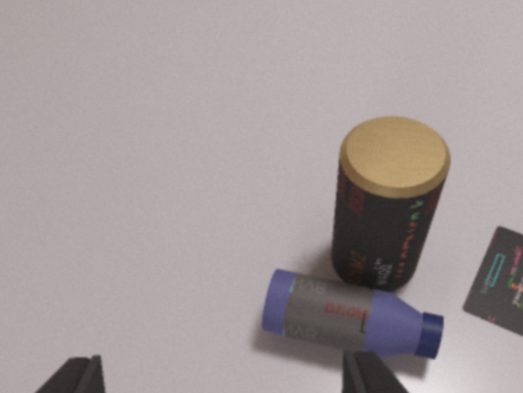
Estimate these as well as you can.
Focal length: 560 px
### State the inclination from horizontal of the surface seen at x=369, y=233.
roughly 90°

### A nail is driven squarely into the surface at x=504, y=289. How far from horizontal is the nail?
roughly 90°

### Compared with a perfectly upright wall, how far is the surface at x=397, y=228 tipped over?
roughly 0°

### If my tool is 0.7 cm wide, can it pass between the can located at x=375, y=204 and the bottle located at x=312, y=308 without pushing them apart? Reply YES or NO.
YES

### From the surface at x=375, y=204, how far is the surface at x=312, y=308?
roughly 8.2 cm

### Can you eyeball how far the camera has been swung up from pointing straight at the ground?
roughly 39°

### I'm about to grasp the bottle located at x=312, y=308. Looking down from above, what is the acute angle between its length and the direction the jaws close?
roughly 18°

